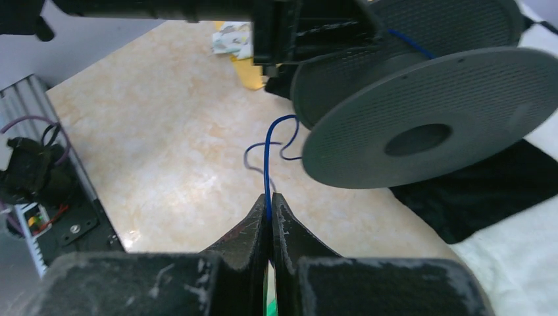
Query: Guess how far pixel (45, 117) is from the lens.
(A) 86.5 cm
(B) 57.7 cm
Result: B
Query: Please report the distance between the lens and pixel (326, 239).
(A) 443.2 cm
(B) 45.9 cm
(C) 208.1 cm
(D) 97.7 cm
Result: B
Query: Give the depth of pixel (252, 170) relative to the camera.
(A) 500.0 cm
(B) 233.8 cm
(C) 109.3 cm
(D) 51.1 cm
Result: D
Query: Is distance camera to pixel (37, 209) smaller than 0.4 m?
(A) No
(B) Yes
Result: A
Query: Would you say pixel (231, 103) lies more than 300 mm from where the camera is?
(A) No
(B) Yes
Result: B
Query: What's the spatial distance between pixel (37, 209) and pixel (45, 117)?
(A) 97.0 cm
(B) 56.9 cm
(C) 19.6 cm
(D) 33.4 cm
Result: C
